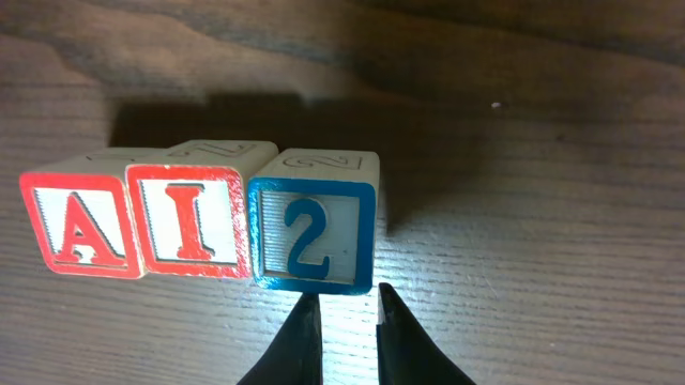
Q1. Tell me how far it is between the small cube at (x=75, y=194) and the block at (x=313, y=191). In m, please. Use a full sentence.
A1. The distance of the small cube at (x=75, y=194) from the block at (x=313, y=191) is about 0.060 m.

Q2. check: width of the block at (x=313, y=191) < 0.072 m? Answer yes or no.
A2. Yes

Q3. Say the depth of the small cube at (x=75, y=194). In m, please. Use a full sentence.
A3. From the look of it, the small cube at (x=75, y=194) is 0.085 m from the camera.

